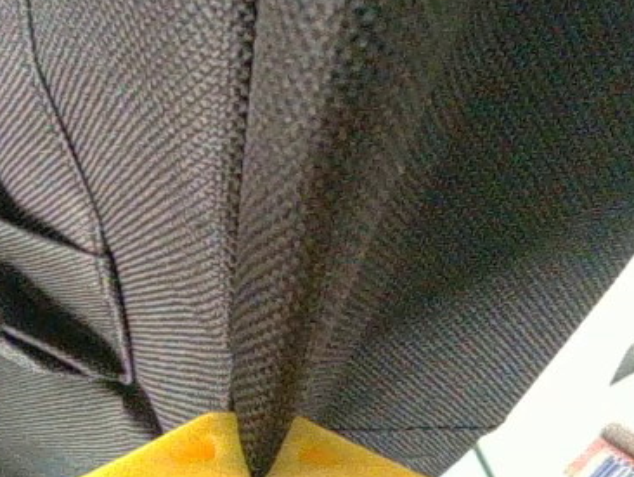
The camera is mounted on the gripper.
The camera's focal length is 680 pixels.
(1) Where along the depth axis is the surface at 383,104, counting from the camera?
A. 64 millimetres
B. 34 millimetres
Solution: A
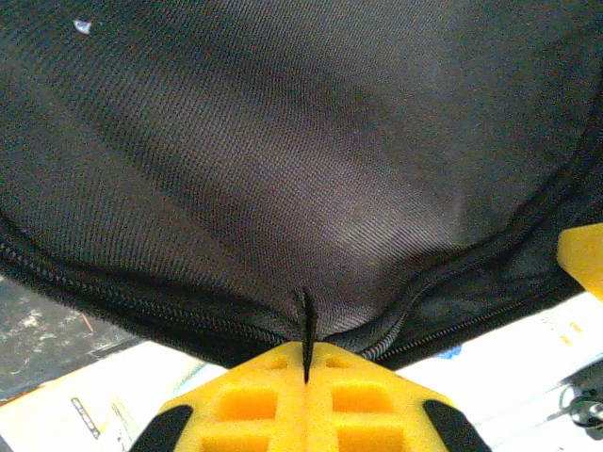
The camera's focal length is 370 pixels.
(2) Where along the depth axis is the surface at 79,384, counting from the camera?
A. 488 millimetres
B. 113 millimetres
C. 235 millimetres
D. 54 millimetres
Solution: C
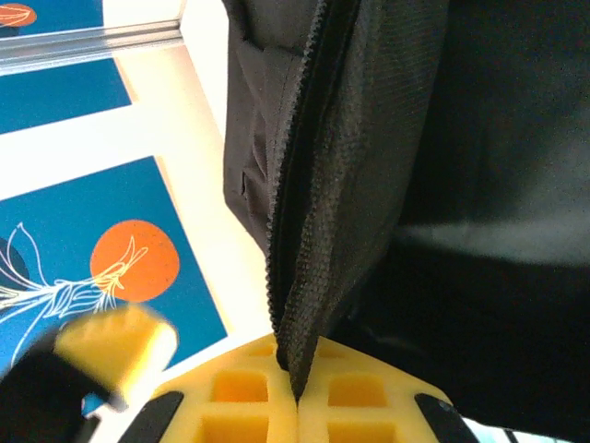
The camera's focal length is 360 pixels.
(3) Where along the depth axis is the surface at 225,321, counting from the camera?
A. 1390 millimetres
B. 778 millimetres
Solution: B
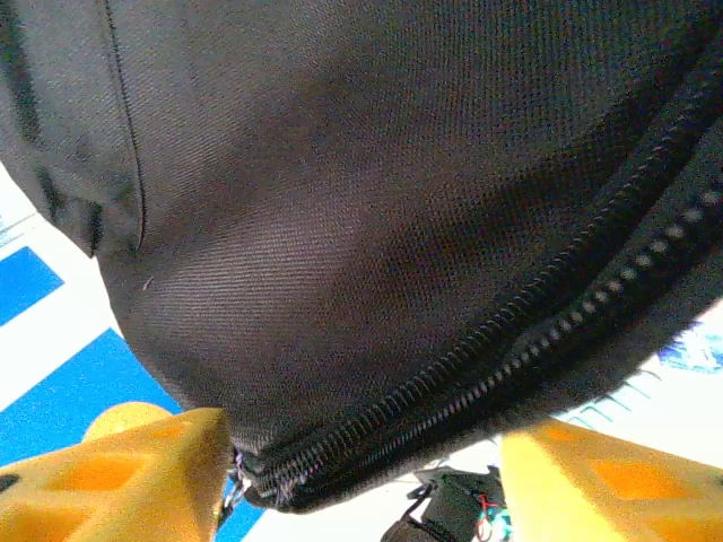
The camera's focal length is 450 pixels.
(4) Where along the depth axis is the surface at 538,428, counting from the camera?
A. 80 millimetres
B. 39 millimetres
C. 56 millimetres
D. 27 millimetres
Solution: A
